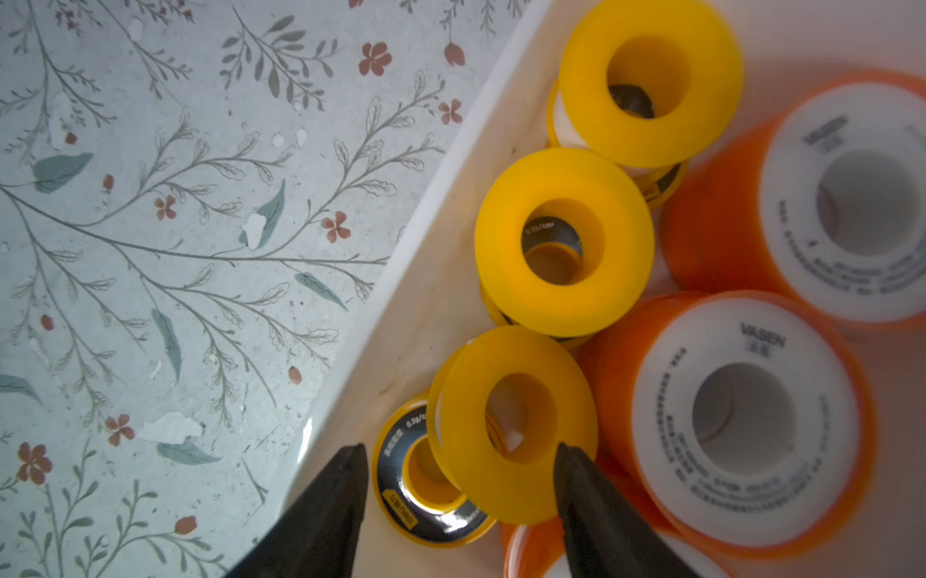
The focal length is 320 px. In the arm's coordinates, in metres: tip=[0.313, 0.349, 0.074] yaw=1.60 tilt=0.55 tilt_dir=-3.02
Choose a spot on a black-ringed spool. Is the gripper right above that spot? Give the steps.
Black-ringed spool: pixel (421, 480)
Spot straight below the gripper: (461, 461)
Offset right in the picture ≈ -0.017 m
Offset up in the picture ≈ -0.022 m
Picture right, in the arm's axes = (cos(yaw), sin(yaw)) = (cos(1.60), sin(1.60)) = (-0.029, 1.000)
Picture up, in the arm's axes = (-sin(yaw), cos(yaw)) = (-1.000, -0.029)
Move = offset right * picture right + offset up * picture up = -0.017 * (-0.029, 1.000) + (-0.022) * (-1.000, -0.029) = (0.022, -0.016) m
New position = tip + move = (0.313, 0.349) + (0.022, -0.016) = (0.335, 0.333) m
Distance to move = sqrt(0.022^2 + (-0.016)^2) = 0.027 m
Lined up (within 0.02 m)? 0.027 >= 0.02, so no
